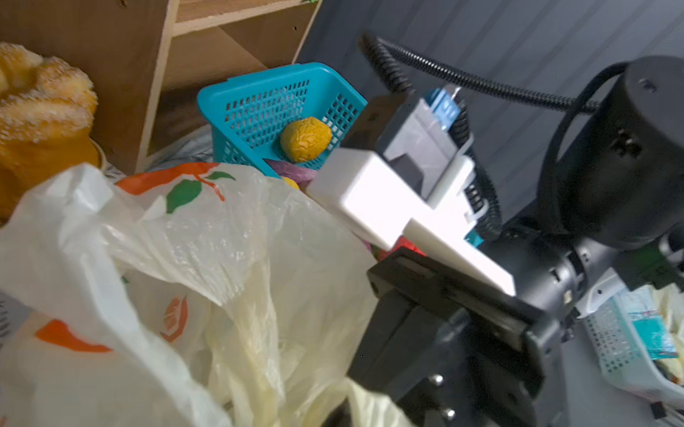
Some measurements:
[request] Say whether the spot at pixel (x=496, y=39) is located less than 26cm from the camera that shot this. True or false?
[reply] false
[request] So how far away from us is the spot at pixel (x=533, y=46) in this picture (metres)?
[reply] 0.579
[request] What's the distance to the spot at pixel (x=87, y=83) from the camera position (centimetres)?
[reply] 34.9
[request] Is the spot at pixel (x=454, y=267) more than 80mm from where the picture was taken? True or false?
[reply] true
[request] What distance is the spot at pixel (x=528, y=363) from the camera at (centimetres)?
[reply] 13.0
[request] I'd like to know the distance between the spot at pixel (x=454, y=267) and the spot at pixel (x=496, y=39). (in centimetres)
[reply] 57.4
